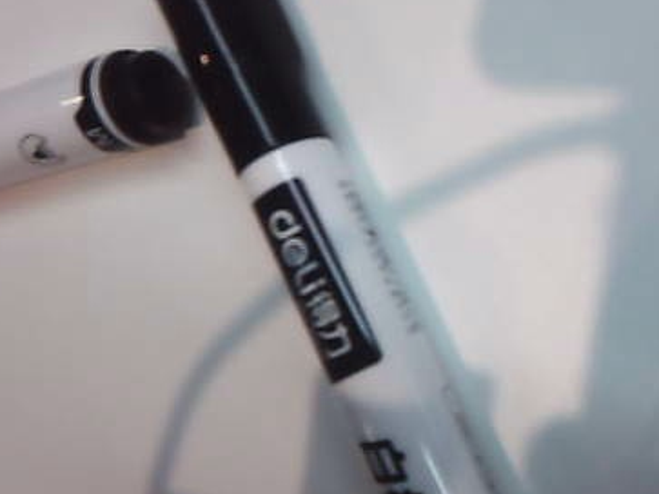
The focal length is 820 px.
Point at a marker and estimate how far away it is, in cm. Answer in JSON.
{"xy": [127, 100], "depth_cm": 12.3}
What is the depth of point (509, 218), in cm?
11.3
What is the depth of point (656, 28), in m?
0.105
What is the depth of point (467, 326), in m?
0.116
